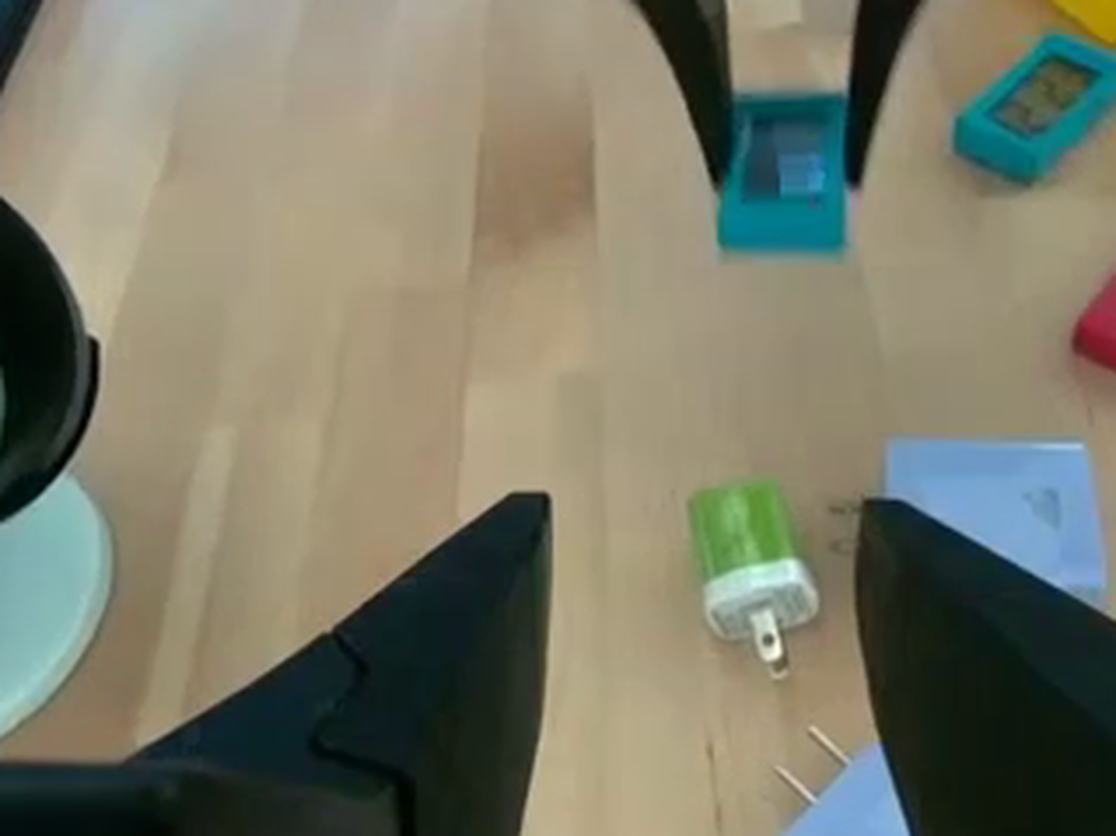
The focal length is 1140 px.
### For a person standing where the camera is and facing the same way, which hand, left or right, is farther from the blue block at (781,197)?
left

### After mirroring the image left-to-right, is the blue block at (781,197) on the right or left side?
left

